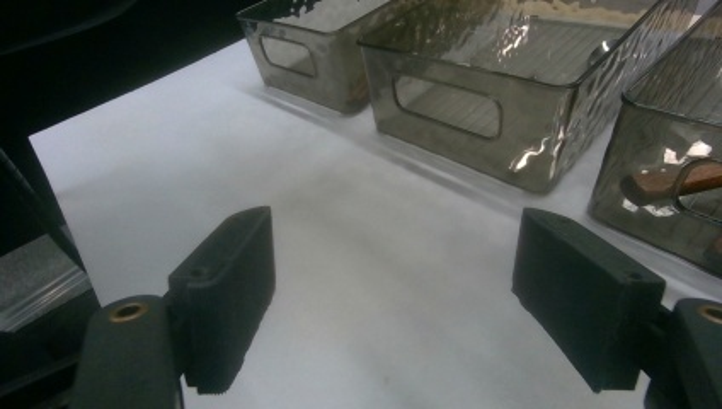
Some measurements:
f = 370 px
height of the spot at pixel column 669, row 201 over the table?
Its height is 3.4 cm.
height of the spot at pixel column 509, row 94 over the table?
Its height is 6.7 cm.
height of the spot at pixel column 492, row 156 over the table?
Its height is 2.1 cm.
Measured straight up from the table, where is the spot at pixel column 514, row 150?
It's 3.1 cm up.
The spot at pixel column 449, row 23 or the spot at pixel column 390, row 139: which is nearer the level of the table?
The spot at pixel column 390, row 139 is lower.
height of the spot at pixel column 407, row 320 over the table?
It's 0.0 cm up.
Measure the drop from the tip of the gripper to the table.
The drop is 9.5 cm.
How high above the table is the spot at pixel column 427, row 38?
It's 4.6 cm up.
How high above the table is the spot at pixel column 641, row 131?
Its height is 6.5 cm.
